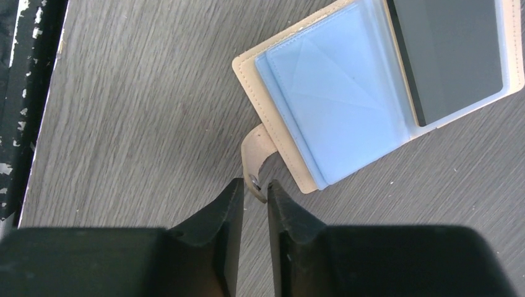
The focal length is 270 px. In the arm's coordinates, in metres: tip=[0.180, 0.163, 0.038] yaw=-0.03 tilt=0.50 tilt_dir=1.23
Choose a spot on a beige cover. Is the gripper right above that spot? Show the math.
Beige cover: at (257, 148)
Going straight down, the gripper lands at: (250, 172)
Offset right in the image ≈ 0.006 m
Offset up in the image ≈ 0.010 m
Image right, in the arm's axes = (cos(yaw), sin(yaw)) = (cos(-0.03), sin(-0.03)) = (1.000, -0.030)
Image up, in the arm's axes = (-sin(yaw), cos(yaw)) = (0.030, 1.000)
Move = offset right × image right + offset up × image up = 0.006 × (1.000, -0.030) + 0.010 × (0.030, 1.000) = (0.006, 0.010) m
New position = tip + move = (0.180, 0.163) + (0.006, 0.010) = (0.186, 0.173) m
Length of the move = √(0.006² + 0.010²) = 0.012 m
Lined up (within 0.02 m)? 0.012 < 0.02, so yes
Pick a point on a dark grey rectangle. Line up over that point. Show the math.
Dark grey rectangle: at (445, 29)
Going straight down, the gripper lands at: (250, 172)
Offset right in the image ≈ 0.113 m
Offset up in the image ≈ 0.080 m
Image right, in the arm's axes = (cos(yaw), sin(yaw)) = (cos(-0.03), sin(-0.03)) = (1.000, -0.030)
Image up, in the arm's axes = (-sin(yaw), cos(yaw)) = (0.030, 1.000)
Move = offset right × image right + offset up × image up = 0.113 × (1.000, -0.030) + 0.080 × (0.030, 1.000) = (0.115, 0.077) m
New position = tip + move = (0.180, 0.163) + (0.115, 0.077) = (0.295, 0.240) m
Length of the move = √(0.115² + 0.077²) = 0.138 m
Lined up before moving (within 0.02 m)? 0.138 ≥ 0.02, so no
